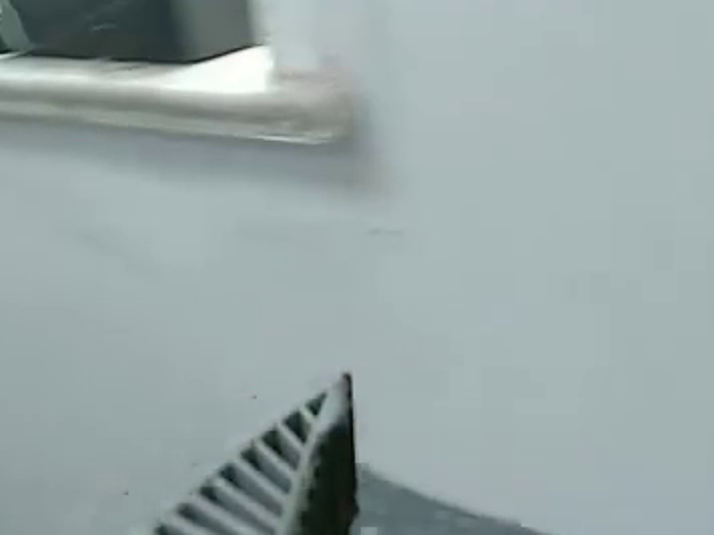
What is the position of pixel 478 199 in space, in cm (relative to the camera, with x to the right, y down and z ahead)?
(6.0, -3.4, 44.4)

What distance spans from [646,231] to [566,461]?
0.477ft

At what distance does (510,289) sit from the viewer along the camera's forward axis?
460 mm

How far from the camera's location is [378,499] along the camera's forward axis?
1.555 ft

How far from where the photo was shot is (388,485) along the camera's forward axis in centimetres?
48.5

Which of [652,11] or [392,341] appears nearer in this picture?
[652,11]

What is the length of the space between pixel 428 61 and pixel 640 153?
0.351 ft

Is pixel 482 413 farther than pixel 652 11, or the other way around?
pixel 482 413

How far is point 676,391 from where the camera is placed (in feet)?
1.438

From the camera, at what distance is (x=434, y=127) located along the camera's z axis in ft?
1.436

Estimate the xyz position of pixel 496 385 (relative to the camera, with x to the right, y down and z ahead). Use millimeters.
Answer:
(76, 64, 493)

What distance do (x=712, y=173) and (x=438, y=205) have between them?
13.8 cm

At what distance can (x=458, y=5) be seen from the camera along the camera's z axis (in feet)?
1.309

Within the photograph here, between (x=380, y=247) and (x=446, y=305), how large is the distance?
4.8 centimetres

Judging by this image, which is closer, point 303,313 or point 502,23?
point 502,23

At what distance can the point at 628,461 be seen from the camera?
0.467 meters

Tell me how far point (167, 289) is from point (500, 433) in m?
0.232

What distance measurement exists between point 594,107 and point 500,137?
49mm

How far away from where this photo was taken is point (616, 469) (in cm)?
47.0

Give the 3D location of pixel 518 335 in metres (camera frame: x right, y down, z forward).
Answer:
(0.084, 0.036, 0.472)

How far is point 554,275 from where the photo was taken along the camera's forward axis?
443mm
